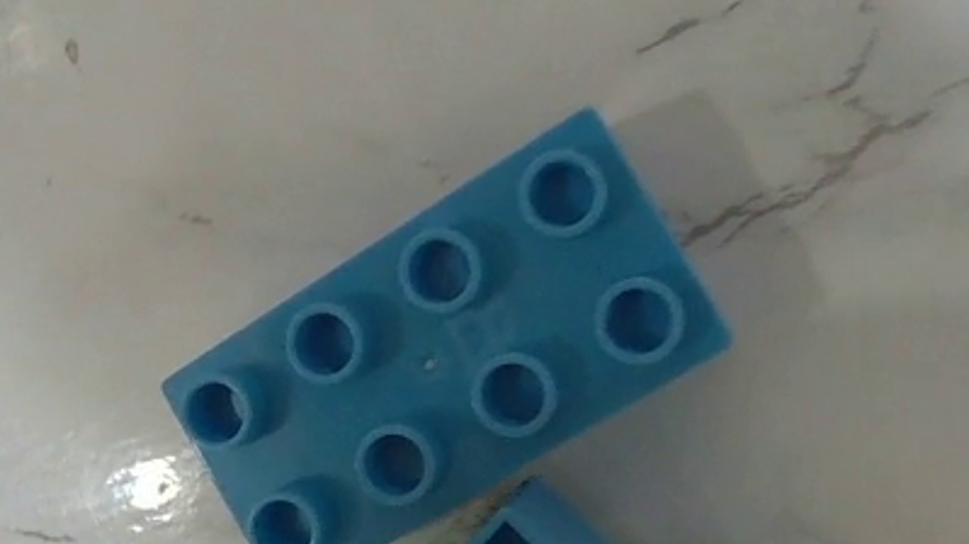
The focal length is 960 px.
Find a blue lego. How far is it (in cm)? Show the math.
Pixel: (540, 299)
Edge pixels: (219, 490), (663, 224)
Size in pixels = sqrt((663 - 219)**2 + (490 - 224)**2) = 518 px
Physical size ~ 6.2 cm
Depth = focal length * physical size / size in pixels = 960 * 6.2 / 518 = 11.5 cm
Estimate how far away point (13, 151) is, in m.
0.14
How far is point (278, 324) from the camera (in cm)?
11.4
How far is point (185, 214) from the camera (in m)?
0.14
